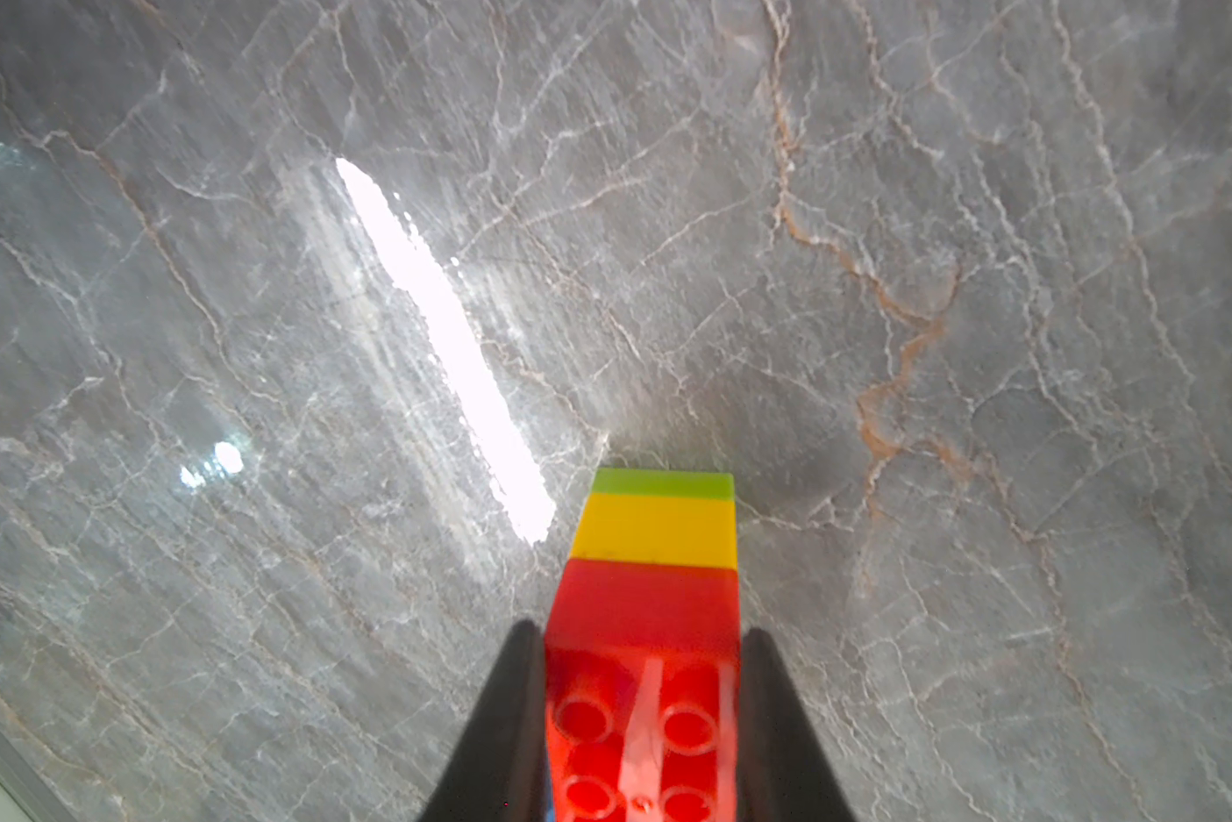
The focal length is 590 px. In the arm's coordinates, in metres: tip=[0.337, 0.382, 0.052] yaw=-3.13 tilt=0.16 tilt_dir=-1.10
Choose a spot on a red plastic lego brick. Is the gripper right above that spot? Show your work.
Red plastic lego brick: at (642, 631)
Where the gripper would land: (641, 665)
Error right in the image: about 0.000 m
Error up in the image: about 0.006 m
Image right, in the arm's axes = (cos(yaw), sin(yaw)) = (cos(-3.13), sin(-3.13)) = (-1.000, -0.012)
Image up, in the arm's axes = (-sin(yaw), cos(yaw)) = (0.012, -1.000)
Move = error right * image right + error up * image up = 0.000 * (-1.000, -0.012) + 0.006 * (0.012, -1.000) = (0.000, -0.006) m
Target = tip + move = (0.337, 0.382) + (0.000, -0.006) = (0.337, 0.376) m
Length of the move = sqrt(0.000^2 + (-0.006)^2) = 0.006 m
Lined up (within 0.02 m)? 0.006 < 0.02, so yes
